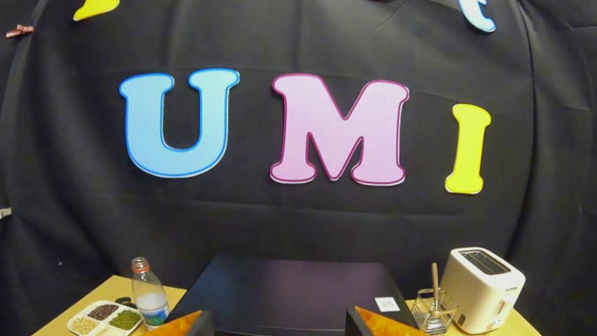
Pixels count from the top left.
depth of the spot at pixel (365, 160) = 29.5 inches
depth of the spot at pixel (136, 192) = 27.3 inches
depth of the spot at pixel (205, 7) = 26.5 inches
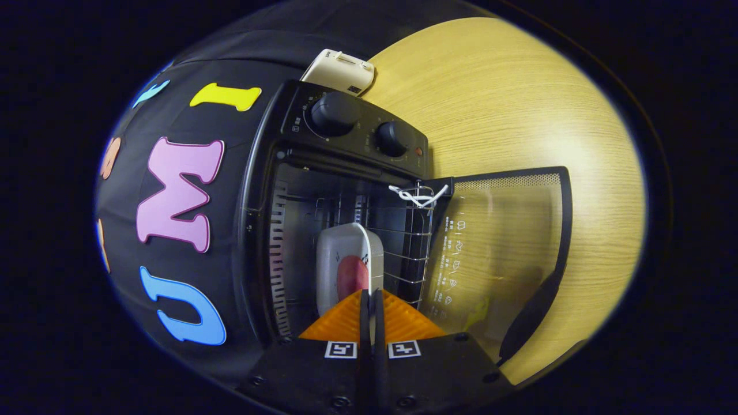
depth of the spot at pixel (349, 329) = 3.4 inches
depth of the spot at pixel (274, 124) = 3.7 inches
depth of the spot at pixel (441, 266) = 7.9 inches
